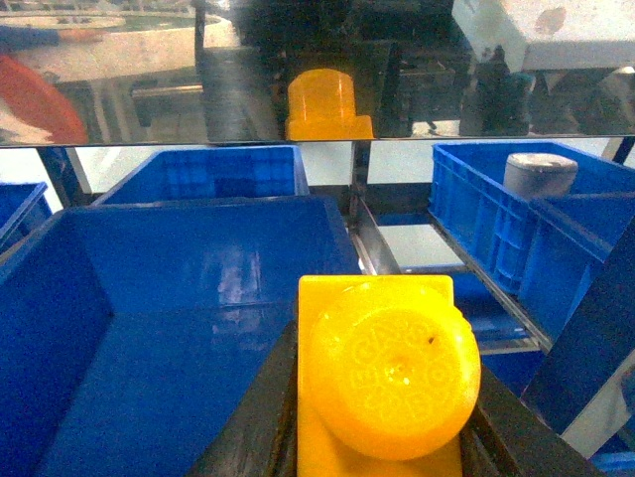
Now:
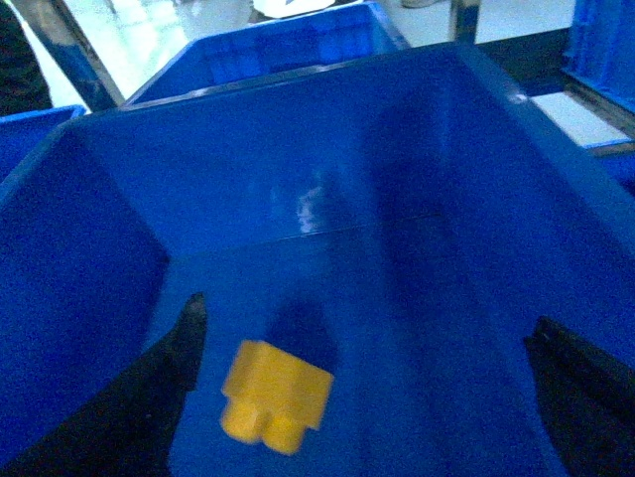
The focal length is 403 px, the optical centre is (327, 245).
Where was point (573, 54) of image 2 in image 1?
[433, 200]
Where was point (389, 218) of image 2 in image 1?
[282, 299]
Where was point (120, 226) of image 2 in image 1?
[85, 285]
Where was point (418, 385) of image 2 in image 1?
hidden
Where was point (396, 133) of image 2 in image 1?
[288, 244]
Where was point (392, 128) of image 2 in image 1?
[286, 241]
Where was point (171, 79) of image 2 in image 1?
[137, 181]
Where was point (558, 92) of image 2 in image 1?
[426, 224]
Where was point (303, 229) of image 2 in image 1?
[220, 301]
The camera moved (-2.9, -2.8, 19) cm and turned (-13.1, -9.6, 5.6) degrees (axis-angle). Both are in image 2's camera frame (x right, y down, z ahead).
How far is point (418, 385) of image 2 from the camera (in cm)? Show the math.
In image 1: hidden, so can't triangulate
Depth: about 29.7 cm
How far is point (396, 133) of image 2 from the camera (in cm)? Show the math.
In image 1: (288, 244)
Lens distortion: small
Without the rotation = (288, 244) rotated by (13.1, 9.6, -5.6) degrees = (351, 151)
Shift in x = 351 - 396 = -45 px
Pixels from centre = 351 - 327 = 24 px
Depth = (focal length * move right - pixels from centre * move ahead) / shift = (403 * (-2.9) - 24 * 19) / (-45) = (-1168.7 - 456) / (-45) = -1624.7 / (-45) = 36.1 cm
